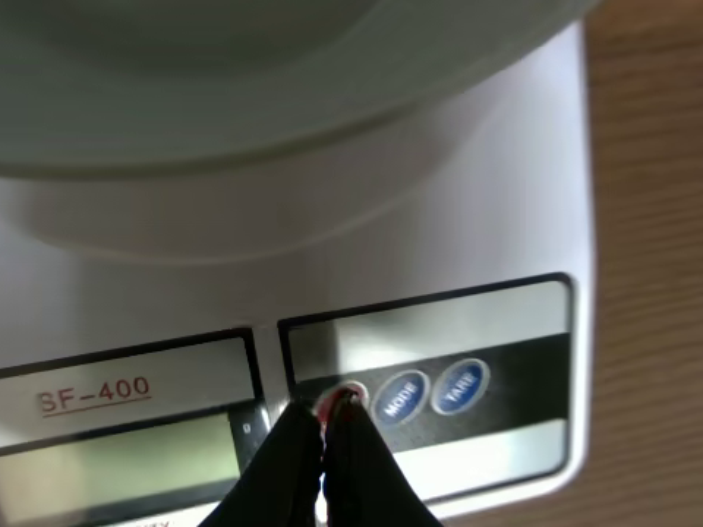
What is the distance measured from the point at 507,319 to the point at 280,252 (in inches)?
2.16

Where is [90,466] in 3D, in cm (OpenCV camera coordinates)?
(-5.7, 4.4, 9.9)

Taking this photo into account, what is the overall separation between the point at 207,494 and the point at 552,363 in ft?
0.285

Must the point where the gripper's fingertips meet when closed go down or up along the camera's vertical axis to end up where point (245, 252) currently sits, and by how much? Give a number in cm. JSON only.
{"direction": "up", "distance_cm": 3.6}

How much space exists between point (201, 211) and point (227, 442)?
0.053 m

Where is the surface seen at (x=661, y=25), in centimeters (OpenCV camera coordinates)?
(8.3, -6.4, 13.0)

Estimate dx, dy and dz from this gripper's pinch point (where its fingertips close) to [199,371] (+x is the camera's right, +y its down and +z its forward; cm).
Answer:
(-2.6, -1.1, 0.4)

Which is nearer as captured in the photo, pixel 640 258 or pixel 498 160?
pixel 498 160

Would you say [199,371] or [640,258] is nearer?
[199,371]

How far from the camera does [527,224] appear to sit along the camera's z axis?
0.107 meters

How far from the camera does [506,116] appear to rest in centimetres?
10.1

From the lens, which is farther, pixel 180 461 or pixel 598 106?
pixel 598 106

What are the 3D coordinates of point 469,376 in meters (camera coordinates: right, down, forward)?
(0.028, 0.027, 0.113)

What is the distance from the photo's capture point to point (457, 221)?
0.340 feet

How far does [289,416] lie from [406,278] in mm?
39

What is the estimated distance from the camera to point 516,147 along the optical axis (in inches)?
4.08

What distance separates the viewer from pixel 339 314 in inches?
4.06

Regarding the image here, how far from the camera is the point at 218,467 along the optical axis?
10.6 centimetres

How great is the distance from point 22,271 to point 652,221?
157mm

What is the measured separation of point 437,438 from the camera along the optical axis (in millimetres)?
116

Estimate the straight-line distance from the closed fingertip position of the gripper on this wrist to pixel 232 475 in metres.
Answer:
0.028

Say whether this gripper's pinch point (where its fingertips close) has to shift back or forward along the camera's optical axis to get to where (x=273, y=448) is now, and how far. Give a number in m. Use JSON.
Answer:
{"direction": "back", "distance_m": 0.022}

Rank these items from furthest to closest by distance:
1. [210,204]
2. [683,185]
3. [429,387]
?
[683,185] > [429,387] > [210,204]

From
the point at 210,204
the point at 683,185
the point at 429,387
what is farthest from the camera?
the point at 683,185

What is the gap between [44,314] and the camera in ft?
0.296

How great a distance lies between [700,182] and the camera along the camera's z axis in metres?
0.139
